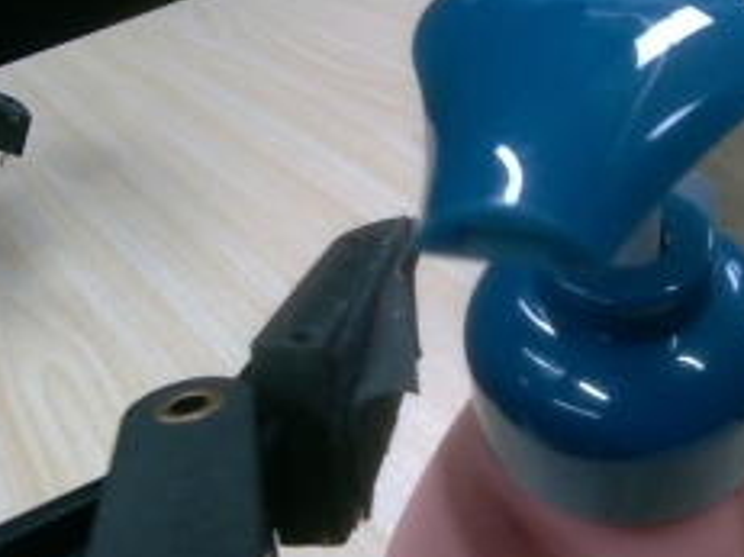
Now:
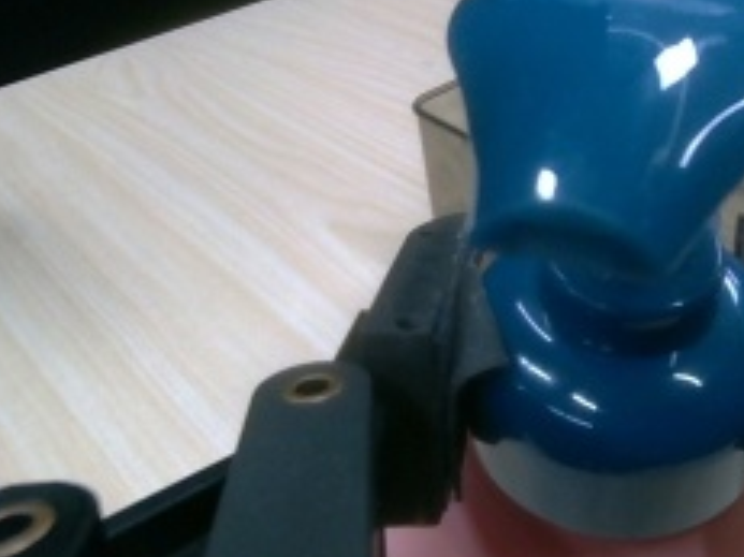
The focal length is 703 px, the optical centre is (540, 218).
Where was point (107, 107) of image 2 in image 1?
[187, 48]
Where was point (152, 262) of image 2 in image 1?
[241, 179]
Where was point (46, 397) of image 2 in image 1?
[150, 299]
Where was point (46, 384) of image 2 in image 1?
[149, 288]
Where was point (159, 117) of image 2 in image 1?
[236, 53]
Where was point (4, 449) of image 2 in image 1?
[115, 344]
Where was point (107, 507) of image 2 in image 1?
hidden
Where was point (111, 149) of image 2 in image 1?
[193, 83]
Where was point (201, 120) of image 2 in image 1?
[277, 54]
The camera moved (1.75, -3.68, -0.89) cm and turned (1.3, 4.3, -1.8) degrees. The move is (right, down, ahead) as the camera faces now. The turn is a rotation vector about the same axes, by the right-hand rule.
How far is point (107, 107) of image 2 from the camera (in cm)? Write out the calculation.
Same point in image 1: (187, 48)
Lens distortion: small
With the camera's turn undone = (187, 48) rotated by (-1.3, -4.3, 1.8) degrees = (126, 46)
Parallax in y = 46 - 107 = -61 px
Pixels from centre = 46 - 218 = -172 px
Depth = (focal length · move down - pixels from centre · move ahead) / parallax = (703 · (-3.68) - (-172) · (-0.89)) / (-61) = (-2587.04 - 153.08) / (-61) = -2740.12 / (-61) = 44.9 cm
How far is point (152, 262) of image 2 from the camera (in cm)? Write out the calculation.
Same point in image 1: (241, 179)
Lens distortion: small
With the camera's turn undone = (241, 179) rotated by (-1.3, -4.3, 1.8) degrees = (178, 183)
Parallax in y = 183 - 262 = -79 px
Pixels from centre = 183 - 218 = -35 px
Depth = (focal length · move down - pixels from centre · move ahead) / parallax = (703 · (-3.68) - (-35) · (-0.89)) / (-79) = (-2587.04 - 31.15) / (-79) = -2618.19 / (-79) = 33.1 cm
